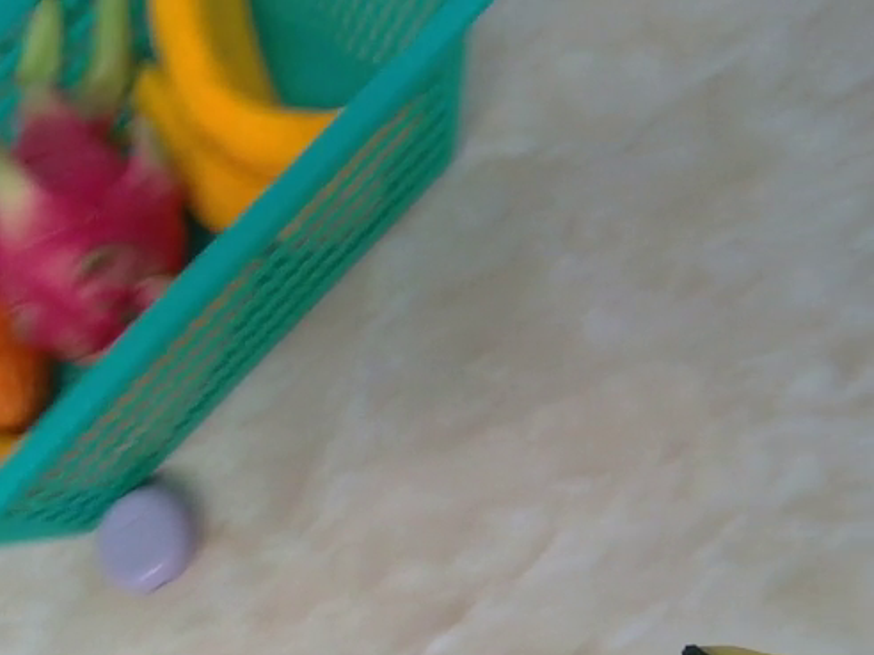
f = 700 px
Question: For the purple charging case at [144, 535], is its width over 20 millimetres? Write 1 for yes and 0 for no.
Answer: 1

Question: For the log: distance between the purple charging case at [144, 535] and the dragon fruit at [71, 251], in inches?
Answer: roughly 5.1 inches

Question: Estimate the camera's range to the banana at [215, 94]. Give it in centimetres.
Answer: Roughly 33.8 centimetres.

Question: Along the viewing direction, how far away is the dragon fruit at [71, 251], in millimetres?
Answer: I'd say 299 millimetres.

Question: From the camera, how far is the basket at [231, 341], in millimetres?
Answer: About 311 millimetres.

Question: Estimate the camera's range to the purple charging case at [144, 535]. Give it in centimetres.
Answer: The depth is 32.2 centimetres.

